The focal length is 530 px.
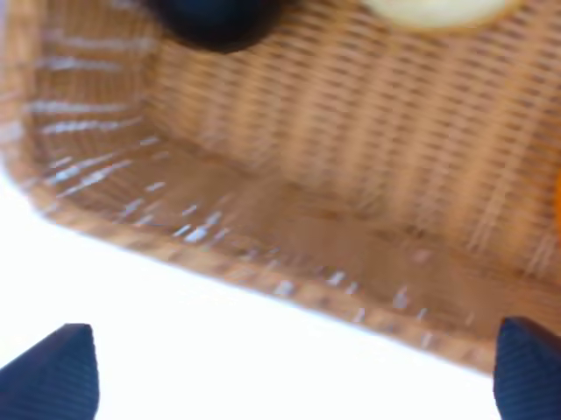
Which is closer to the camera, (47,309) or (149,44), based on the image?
(149,44)

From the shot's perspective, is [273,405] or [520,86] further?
[273,405]

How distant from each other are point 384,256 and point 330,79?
0.081 m

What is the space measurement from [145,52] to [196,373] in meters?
0.162

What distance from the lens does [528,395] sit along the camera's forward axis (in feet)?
0.353

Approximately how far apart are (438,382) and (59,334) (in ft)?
0.708

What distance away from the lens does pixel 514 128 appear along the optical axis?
230 millimetres

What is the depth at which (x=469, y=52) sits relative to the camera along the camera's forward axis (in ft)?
0.738

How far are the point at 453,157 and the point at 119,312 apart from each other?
18.2cm

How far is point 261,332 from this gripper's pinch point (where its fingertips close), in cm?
15.9

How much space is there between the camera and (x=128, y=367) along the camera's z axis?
28.4 centimetres

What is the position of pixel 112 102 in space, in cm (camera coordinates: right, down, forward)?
(-7.2, -4.6, 22.9)

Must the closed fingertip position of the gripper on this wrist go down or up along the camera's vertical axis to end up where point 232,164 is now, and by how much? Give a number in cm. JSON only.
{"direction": "up", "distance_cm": 5.1}

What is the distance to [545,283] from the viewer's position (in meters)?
0.240

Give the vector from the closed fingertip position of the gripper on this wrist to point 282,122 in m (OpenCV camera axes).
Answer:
(-0.002, -0.070, 0.121)

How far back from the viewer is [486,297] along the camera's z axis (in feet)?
0.728

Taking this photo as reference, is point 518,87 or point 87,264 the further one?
point 87,264

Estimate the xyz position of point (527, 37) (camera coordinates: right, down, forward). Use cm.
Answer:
(10.0, -7.1, 22.0)

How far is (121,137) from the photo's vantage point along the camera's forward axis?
0.233 meters

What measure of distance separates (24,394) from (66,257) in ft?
0.667

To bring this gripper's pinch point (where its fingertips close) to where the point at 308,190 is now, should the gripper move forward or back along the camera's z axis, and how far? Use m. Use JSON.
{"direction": "forward", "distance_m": 0.126}

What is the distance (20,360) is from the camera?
9.5cm

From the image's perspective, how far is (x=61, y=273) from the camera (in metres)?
0.278

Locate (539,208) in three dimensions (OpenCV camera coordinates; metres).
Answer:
(0.112, -0.001, 0.235)

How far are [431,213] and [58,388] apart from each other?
7.19 inches
